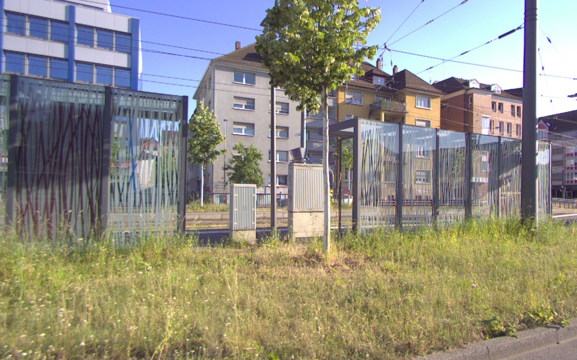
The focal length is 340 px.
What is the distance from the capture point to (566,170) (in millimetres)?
76008

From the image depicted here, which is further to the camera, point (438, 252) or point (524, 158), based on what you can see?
point (524, 158)

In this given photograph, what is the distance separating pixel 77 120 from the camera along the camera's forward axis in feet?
18.6

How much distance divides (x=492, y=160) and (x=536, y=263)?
462 cm

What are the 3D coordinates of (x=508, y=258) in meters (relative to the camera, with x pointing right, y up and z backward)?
(3.88, -1.33, -5.76)

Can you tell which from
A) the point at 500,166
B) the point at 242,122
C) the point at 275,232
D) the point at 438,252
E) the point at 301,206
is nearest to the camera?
the point at 438,252

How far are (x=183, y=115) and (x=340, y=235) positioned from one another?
368 centimetres

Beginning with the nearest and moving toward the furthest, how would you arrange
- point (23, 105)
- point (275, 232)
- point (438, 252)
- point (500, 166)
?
1. point (23, 105)
2. point (438, 252)
3. point (275, 232)
4. point (500, 166)

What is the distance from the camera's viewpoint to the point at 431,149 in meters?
8.42

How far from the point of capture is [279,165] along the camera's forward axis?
40109 millimetres

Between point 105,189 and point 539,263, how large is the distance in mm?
7395

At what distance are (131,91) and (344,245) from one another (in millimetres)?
4686

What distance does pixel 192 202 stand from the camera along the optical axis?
19.6m

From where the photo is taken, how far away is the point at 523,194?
27.7 ft

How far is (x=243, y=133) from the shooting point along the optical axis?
38599 mm

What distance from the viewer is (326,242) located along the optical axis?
5711 millimetres

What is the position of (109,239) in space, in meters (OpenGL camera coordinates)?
(-2.78, -0.90, -5.43)

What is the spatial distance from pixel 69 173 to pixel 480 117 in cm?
5851

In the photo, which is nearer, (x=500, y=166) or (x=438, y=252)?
(x=438, y=252)

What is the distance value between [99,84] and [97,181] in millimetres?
1498

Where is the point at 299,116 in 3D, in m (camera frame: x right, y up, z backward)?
(1.44, 7.42, -41.32)

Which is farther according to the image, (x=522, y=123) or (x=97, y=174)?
(x=522, y=123)

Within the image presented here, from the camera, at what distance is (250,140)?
115 feet
